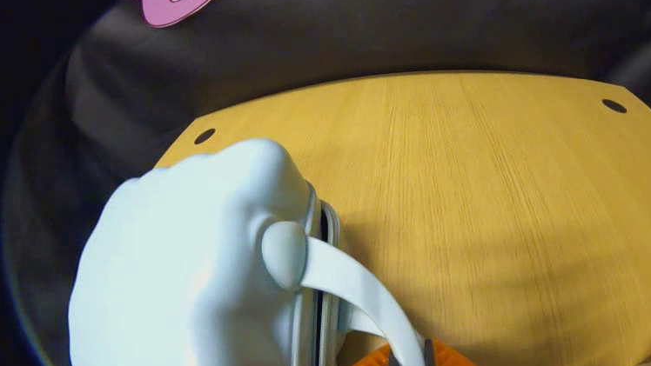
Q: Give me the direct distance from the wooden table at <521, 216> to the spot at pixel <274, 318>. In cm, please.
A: 23 centimetres
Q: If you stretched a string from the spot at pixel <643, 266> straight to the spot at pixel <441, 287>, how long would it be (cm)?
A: 21 centimetres
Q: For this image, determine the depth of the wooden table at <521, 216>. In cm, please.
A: 21 centimetres
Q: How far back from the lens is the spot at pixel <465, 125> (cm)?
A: 34 centimetres
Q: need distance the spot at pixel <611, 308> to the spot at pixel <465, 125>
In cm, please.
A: 31 centimetres
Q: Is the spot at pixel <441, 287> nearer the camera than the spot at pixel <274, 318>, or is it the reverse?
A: the spot at pixel <274, 318>
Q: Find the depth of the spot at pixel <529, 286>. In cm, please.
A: 16 centimetres
